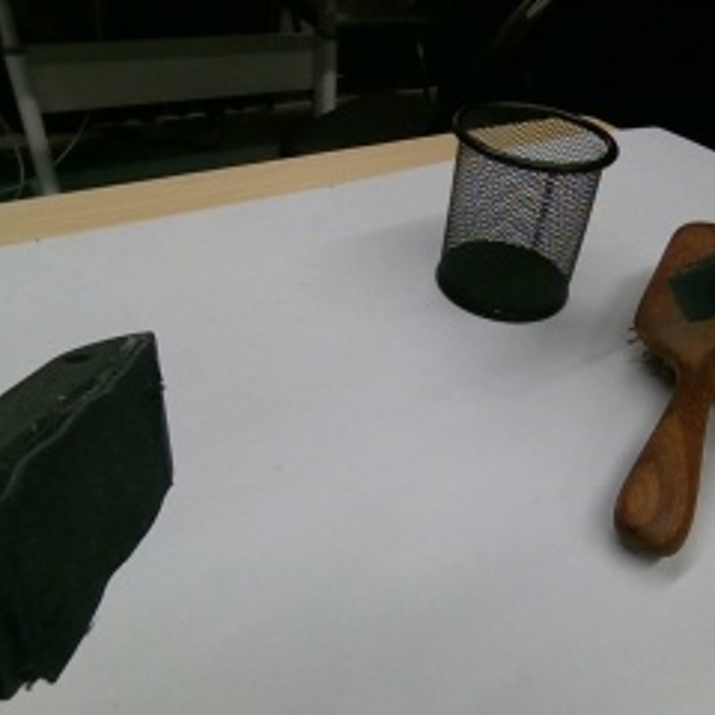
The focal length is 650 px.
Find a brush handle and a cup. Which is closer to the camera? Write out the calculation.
Brush handle: at (656, 499), depth ≈ 25.8 cm
Cup: at (516, 254), depth ≈ 35.0 cm
Comparison: 25.8 < 35.0
Closer to the camera: brush handle
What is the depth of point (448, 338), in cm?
35.9
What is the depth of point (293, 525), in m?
0.254
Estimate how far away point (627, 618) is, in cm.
24.0
